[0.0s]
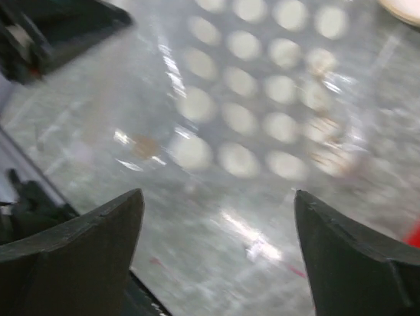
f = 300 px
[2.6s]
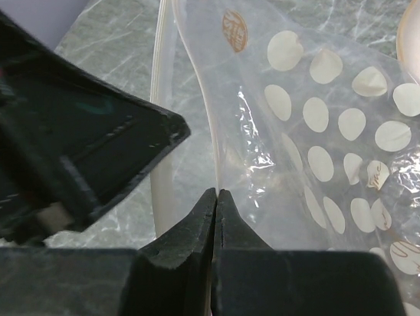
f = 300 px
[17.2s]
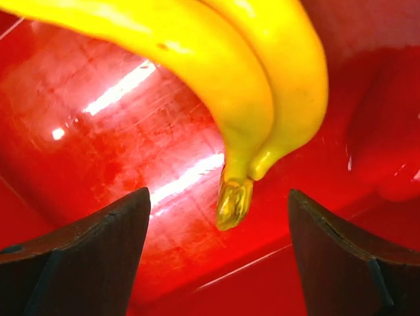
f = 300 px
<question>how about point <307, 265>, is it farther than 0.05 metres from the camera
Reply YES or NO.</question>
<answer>YES</answer>
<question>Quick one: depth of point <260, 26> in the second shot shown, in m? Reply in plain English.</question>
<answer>The distance between the lens and point <260, 26> in the second shot shown is 0.371 metres.</answer>
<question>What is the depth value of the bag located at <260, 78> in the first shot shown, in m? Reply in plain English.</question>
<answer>The bag located at <260, 78> in the first shot shown appears at a camera distance of 0.339 metres.</answer>
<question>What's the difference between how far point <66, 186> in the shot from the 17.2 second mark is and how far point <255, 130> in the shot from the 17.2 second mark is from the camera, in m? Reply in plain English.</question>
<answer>The additional distance from the camera to point <66, 186> in the shot from the 17.2 second mark, beyond point <255, 130> in the shot from the 17.2 second mark, is 0.093 metres.</answer>
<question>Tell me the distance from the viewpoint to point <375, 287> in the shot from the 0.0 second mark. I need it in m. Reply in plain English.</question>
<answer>Seen from the camera, point <375, 287> in the shot from the 0.0 second mark lies at a depth of 0.064 metres.</answer>
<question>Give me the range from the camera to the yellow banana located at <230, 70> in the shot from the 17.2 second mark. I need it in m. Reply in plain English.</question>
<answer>From where the picture was taken, the yellow banana located at <230, 70> in the shot from the 17.2 second mark is about 0.142 metres away.</answer>
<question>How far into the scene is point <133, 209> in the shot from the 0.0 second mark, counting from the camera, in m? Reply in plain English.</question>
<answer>The distance between the lens and point <133, 209> in the shot from the 0.0 second mark is 0.134 metres.</answer>
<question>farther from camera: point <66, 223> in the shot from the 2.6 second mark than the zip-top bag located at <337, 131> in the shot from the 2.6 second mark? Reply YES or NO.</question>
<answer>NO</answer>
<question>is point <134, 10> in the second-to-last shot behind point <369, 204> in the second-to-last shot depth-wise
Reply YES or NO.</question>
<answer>YES</answer>
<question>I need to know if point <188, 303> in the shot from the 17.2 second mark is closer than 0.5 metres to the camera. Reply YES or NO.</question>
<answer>YES</answer>
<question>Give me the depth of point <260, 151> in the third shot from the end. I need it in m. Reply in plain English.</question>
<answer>Point <260, 151> in the third shot from the end has a depth from the camera of 0.325 metres.</answer>
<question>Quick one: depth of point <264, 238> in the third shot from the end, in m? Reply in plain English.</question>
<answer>Measured from the camera, point <264, 238> in the third shot from the end is 0.308 metres away.</answer>
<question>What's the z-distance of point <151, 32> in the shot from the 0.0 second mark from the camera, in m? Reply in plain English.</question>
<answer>Judging by eye, point <151, 32> in the shot from the 0.0 second mark is 0.426 metres from the camera.</answer>
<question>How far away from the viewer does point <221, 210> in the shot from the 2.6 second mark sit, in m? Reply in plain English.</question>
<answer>Point <221, 210> in the shot from the 2.6 second mark sits 0.112 metres from the camera.</answer>
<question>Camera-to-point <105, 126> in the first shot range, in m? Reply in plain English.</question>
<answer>The range from the camera to point <105, 126> in the first shot is 0.435 metres.</answer>
